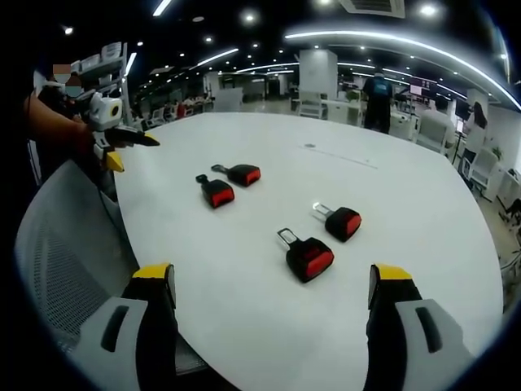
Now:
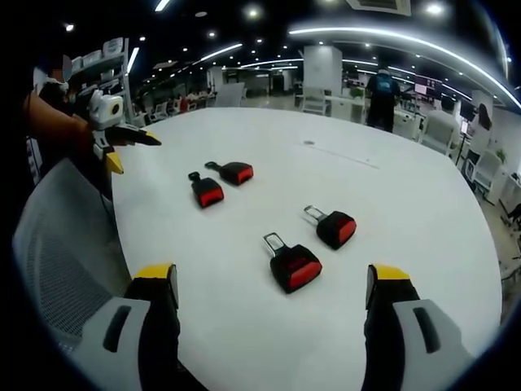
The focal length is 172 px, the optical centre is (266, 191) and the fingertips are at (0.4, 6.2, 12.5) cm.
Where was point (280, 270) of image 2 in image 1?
[296, 261]
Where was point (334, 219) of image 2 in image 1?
[340, 215]
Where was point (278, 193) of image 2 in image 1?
[285, 193]
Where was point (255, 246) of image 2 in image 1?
[269, 242]
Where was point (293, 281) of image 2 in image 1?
[310, 270]
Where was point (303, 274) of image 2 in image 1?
[318, 263]
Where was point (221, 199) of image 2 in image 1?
[232, 199]
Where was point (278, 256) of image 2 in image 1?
[292, 249]
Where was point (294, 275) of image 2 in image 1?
[310, 264]
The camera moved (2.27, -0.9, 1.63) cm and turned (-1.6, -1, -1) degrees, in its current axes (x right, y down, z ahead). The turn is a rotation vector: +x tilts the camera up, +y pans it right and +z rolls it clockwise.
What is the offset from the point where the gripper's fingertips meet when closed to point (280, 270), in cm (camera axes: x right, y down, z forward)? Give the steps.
In image 1: (296, 261)
Lens distortion: too large to triangulate
Depth ≈ 17.4 cm
Right of the camera ≈ 1.5 cm
Down from the camera ≈ 8.6 cm
Offset = (right, down, depth) - fingertips = (1.5, 8.6, 17.4) - (0.4, 6.2, 12.5) = (1.1, 2.4, 4.9) cm
Between the fingers? no
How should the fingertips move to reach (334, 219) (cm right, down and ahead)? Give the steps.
In image 1: (340, 215)
Lens distortion: too large to triangulate
Depth ≈ 22.9 cm
Right of the camera ≈ 9.7 cm
Down from the camera ≈ 4.0 cm
Offset = (right, down, depth) - fingertips = (9.7, 4.0, 22.9) - (0.4, 6.2, 12.5) = (9.3, -2.2, 10.4) cm
Between the fingers? no
